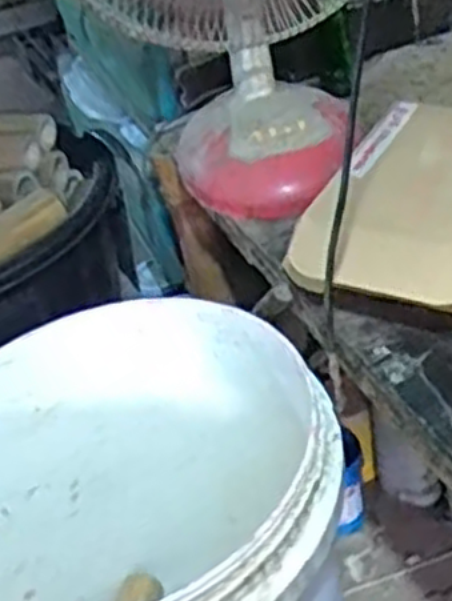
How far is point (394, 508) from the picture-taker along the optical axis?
135.1 centimetres

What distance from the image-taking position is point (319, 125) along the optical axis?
102.6 centimetres

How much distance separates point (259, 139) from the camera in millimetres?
1040

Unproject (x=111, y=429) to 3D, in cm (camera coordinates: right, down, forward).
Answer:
(-13.0, 14.8, 108.9)

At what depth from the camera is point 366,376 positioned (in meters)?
0.83

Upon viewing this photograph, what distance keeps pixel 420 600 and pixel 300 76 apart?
0.73 m

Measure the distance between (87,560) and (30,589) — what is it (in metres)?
0.07

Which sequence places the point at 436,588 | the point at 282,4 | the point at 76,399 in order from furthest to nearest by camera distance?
the point at 436,588 > the point at 76,399 > the point at 282,4

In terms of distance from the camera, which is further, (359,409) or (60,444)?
(359,409)

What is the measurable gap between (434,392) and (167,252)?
75.0 centimetres

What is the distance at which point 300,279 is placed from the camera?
86.7 centimetres

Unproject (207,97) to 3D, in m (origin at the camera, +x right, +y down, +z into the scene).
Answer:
(-0.025, -0.268, 1.175)

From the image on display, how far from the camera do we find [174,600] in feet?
2.31

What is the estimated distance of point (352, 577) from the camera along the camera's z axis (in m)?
1.25

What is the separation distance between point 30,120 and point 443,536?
2.689ft

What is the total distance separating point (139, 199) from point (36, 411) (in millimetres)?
414

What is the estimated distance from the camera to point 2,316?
1.10 meters

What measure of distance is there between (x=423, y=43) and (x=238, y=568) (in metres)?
0.88

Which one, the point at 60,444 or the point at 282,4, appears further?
the point at 60,444

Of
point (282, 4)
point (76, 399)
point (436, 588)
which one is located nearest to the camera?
point (282, 4)

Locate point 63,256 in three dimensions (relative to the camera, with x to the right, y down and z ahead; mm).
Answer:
(-191, -55, 1104)

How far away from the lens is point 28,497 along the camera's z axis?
1077mm

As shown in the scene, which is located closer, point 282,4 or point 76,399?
point 282,4
